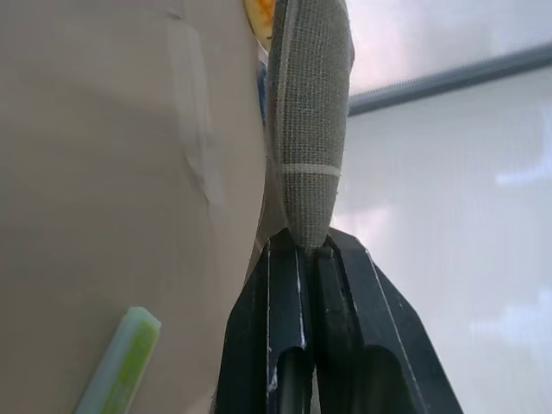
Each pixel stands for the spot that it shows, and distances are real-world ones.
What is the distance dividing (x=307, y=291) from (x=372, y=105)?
863 mm

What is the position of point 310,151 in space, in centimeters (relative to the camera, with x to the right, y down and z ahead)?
(0.8, -1.2, 7.3)

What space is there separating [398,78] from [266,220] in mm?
869

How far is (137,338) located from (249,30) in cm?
48.9

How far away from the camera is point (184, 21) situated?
0.35 m

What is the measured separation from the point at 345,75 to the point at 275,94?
0.057ft

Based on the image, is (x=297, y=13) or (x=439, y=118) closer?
(x=297, y=13)

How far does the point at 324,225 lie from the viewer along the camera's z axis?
0.251ft

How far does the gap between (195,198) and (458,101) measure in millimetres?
748

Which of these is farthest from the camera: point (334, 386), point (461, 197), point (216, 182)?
point (461, 197)

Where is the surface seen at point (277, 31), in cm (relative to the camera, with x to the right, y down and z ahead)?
(0.1, -3.8, 7.4)

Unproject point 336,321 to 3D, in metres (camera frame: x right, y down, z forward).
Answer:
(0.012, 0.021, 0.062)

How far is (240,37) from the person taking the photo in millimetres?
498

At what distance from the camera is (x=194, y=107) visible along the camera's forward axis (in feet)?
1.11

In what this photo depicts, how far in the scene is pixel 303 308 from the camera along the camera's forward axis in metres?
0.06

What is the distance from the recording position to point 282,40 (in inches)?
2.88

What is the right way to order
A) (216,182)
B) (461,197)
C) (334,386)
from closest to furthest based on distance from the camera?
(334,386), (216,182), (461,197)

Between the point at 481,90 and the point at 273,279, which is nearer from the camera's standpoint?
the point at 273,279

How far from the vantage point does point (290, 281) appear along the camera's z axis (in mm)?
67

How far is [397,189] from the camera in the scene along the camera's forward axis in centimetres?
82.4

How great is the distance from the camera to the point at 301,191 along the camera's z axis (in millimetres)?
74

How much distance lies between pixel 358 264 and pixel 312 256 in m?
0.01

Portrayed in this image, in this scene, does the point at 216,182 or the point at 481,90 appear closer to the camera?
the point at 216,182
